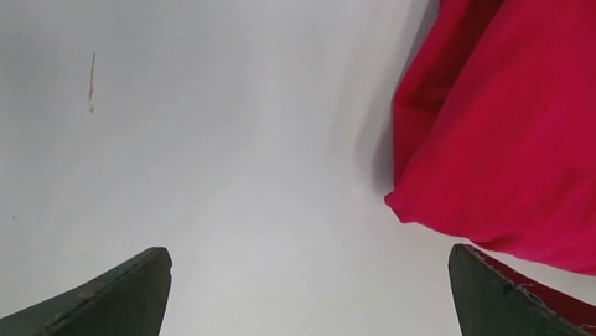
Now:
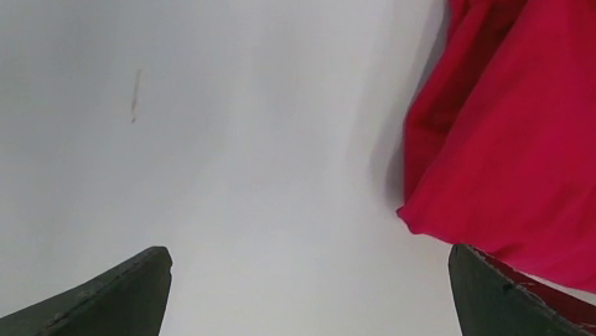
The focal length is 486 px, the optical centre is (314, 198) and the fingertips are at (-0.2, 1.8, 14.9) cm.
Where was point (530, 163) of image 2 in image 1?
[530, 145]
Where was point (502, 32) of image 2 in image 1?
out of view
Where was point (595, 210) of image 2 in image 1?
out of view
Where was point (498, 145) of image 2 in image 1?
[493, 128]
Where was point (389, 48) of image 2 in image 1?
[373, 20]
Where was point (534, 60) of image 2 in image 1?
[535, 30]
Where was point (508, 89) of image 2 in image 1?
[504, 65]
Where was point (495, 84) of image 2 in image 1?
[489, 60]
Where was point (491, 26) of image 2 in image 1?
out of view
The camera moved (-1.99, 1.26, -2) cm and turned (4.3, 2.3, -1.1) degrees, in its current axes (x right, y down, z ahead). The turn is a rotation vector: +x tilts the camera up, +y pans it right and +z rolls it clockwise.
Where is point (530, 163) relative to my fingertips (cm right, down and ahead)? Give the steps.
Same point in image 1: (530, 145)
Lens distortion: small
Without the rotation = (530, 145) rotated by (-4.3, -2.3, 1.1) degrees = (507, 186)
Shift in x = 507 - 530 = -23 px
Pixels from centre = 507 - 314 = 193 px
Depth = (focal length * move right - pixels from centre * move ahead) / shift = (486 * (-1.99) - 193 * (-2)) / (-23) = (-967.14 - (-386)) / (-23) = -581.14 / (-23) = 25.3 cm
Right of the camera = (x - centre x) * depth / focal length = (530 - 314) * 25.3 / 486 = 11.2 cm
Down from the camera = (y - centre y) * depth / focal length = (163 - 198) * 25.3 / 486 = -1.8 cm
From the fingertips = (right, down, depth) - fingertips = (11.2, -1.8, 25.3) - (-0.2, 1.8, 14.9) = (11.4, -3.6, 10.4) cm
Would the fingertips close on that exact spot? no
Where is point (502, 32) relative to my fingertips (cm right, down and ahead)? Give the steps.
Same point in image 1: out of view, so can't triangulate
Depth by eye ≈ 25.2 cm
Right of the camera ≈ 9.9 cm
Down from the camera ≈ -8.7 cm
From the fingertips = (right, down, depth) - fingertips = (9.9, -8.7, 25.2) - (-0.2, 1.8, 14.9) = (10.1, -10.5, 10.3) cm
Would the fingertips close on that exact spot? no
